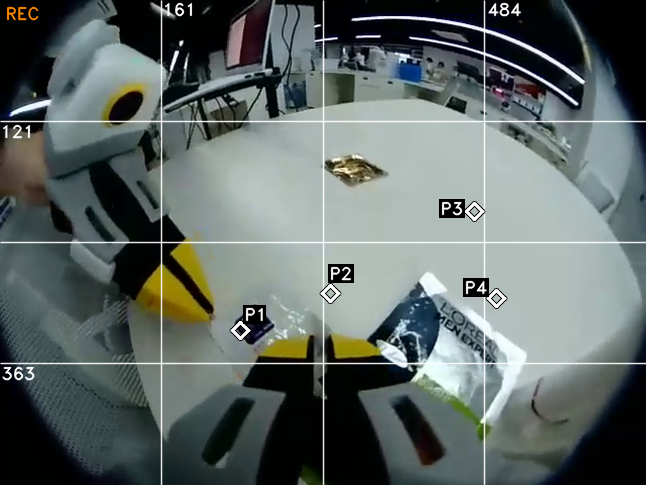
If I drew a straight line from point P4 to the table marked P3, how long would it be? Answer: 117 mm
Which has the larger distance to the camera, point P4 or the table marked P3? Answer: The table marked P3 is deeper.
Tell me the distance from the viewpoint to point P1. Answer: That's 127 mm.
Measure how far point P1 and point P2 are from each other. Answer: Roughly 68 mm.
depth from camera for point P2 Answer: Around 145 mm.
